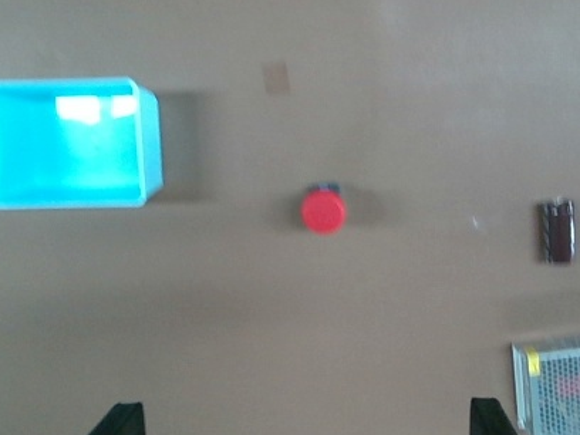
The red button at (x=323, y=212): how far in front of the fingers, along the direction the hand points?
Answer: The forward offset of the red button at (x=323, y=212) from the gripper's fingertips along the tool axis is 0.324 m.
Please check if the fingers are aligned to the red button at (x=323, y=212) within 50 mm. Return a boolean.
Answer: true
